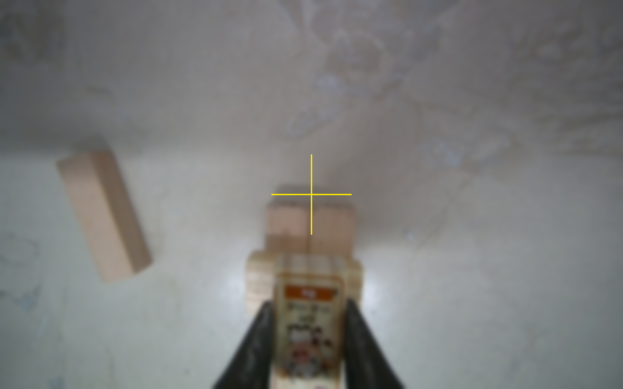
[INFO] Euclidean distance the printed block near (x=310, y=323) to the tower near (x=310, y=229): 0.05 metres
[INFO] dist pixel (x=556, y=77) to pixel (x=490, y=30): 0.04 metres
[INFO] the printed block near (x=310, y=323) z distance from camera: 0.08 metres
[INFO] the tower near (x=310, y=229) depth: 0.12 metres
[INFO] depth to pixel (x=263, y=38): 0.12 metres
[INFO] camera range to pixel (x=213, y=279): 0.15 metres
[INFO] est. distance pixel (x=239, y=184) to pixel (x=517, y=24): 0.17 metres
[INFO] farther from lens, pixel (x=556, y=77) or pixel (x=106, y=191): pixel (x=106, y=191)
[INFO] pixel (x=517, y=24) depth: 0.11 metres
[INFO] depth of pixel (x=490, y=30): 0.11 metres
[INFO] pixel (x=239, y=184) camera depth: 0.14 metres
